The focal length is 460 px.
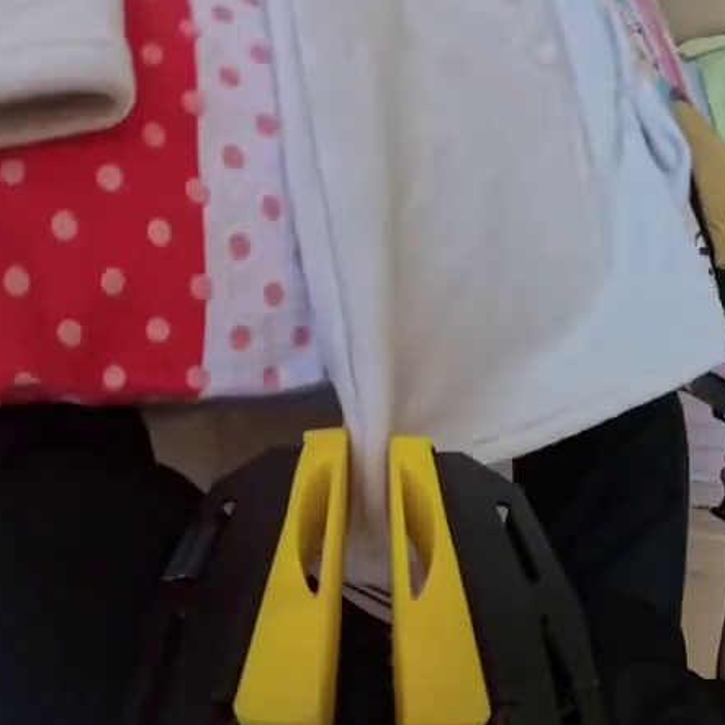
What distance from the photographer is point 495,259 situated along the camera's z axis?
0.711ft

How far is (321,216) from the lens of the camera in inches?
5.79

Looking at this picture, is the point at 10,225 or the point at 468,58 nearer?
the point at 10,225

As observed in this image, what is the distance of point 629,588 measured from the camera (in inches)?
15.67

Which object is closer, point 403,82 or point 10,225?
point 10,225

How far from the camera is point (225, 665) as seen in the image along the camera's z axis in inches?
2.35

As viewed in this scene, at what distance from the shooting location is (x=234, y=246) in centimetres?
14.8

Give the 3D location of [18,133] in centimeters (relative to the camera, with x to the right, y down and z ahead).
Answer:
(-8.6, -6.2, 9.3)

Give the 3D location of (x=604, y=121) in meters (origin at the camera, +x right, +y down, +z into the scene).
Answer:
(0.190, -0.202, 0.321)

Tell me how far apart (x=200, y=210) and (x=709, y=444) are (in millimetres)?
2668

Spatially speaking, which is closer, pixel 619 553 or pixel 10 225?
pixel 10 225

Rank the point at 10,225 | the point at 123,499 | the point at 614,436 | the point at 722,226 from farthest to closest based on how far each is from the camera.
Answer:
the point at 722,226 > the point at 614,436 > the point at 123,499 > the point at 10,225

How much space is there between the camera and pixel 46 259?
0.363 ft

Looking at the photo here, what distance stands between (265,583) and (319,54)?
0.566 ft

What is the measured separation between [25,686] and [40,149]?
0.487 ft

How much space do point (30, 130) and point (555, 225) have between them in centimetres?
25.0

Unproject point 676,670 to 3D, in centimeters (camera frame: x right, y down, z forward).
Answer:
(29.6, 27.1, 30.0)

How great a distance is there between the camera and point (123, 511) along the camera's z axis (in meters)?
0.14

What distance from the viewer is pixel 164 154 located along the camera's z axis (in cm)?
12.9

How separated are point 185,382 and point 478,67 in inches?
8.58

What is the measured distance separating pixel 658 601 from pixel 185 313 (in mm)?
517

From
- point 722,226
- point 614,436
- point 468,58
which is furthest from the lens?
point 722,226

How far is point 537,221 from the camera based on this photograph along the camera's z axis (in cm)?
24.0
